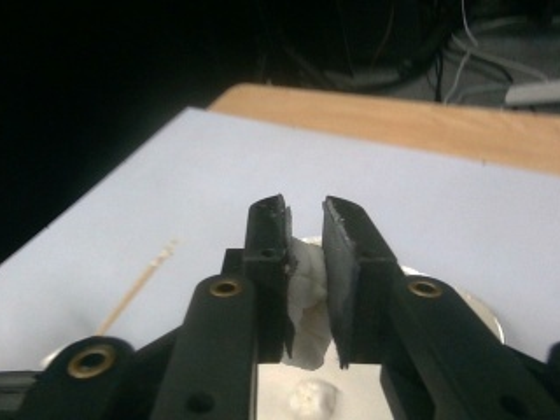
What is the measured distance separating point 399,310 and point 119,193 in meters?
0.439

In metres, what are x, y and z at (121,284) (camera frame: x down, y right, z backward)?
(0.068, -0.145, -0.342)

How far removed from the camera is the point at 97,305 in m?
0.332

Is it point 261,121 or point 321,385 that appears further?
point 261,121

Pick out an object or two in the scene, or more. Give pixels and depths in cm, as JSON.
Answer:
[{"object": "skewer", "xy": [133, 291], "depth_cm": 33.1}]

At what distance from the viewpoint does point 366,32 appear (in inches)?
54.10

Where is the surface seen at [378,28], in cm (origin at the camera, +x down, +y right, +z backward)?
(-64.7, 35.1, -136.5)

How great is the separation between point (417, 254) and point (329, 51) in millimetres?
1318

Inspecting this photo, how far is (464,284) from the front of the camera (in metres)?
0.247

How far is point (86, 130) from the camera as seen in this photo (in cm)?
83.8

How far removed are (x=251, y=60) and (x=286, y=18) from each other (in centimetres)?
19.3

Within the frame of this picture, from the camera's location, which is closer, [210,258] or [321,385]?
[321,385]

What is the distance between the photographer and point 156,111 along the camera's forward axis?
0.988m

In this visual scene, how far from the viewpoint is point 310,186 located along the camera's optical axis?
14.02 inches

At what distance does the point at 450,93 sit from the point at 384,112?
113.4cm

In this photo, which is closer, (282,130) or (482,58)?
(282,130)

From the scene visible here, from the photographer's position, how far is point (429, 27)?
58.86 inches

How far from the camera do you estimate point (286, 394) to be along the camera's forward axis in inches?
9.08
